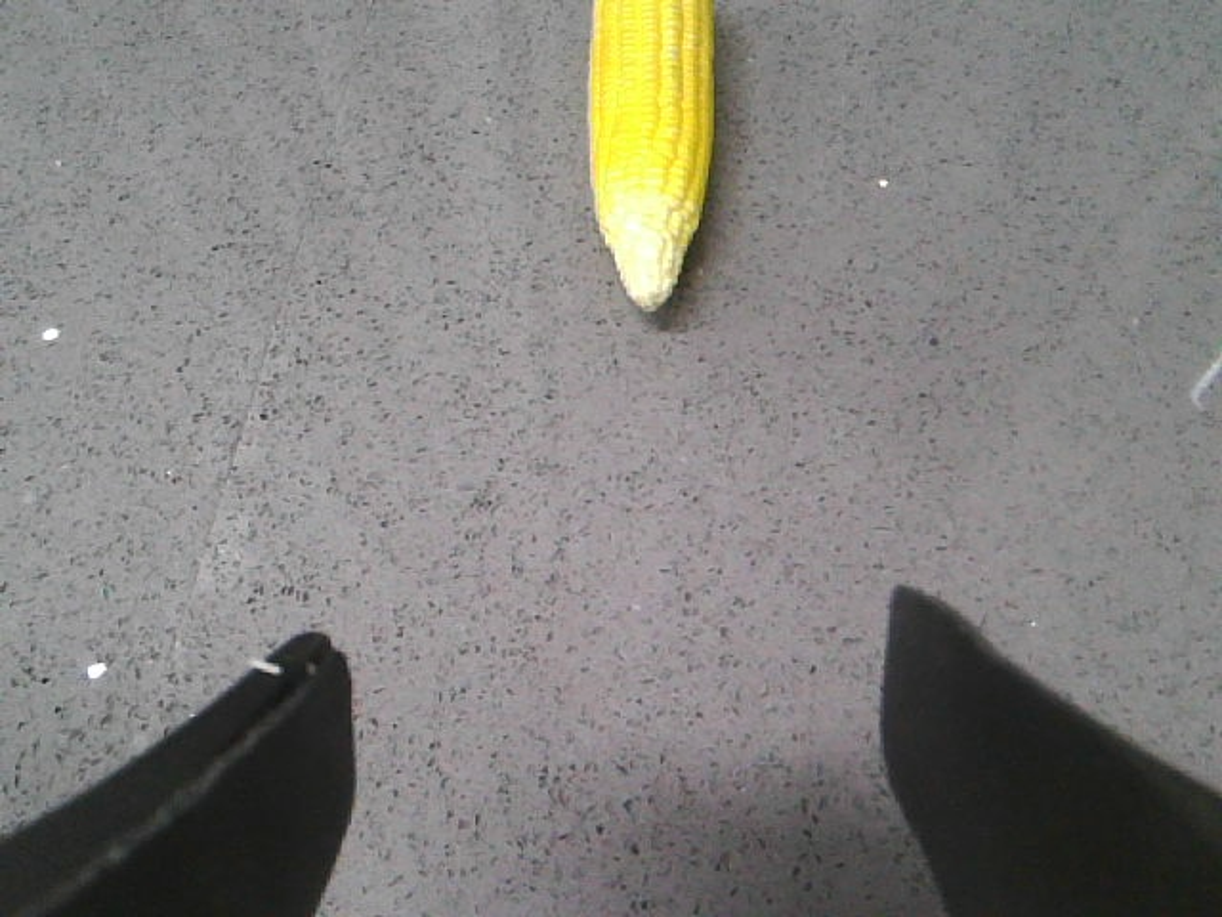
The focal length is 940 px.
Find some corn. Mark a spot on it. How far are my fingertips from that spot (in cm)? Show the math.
Where the fingertips would meet: pixel (629, 694), depth ≈ 11.7 cm
Corn: pixel (652, 46), depth ≈ 35.5 cm
Ahead = object depth − fingertip depth = 35.5 − 11.7 = 23.8 cm
Right of the fingertips ≈ 1.5 cm
Down from the fingertips ≈ -17.8 cm
Straight-line distance = √(ahead² + right² + down²) = √(23.8² + 1.5² + (-17.8)²) = 29.8 cm
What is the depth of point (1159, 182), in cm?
37.8
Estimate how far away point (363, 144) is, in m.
0.393
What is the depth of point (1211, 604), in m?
0.282
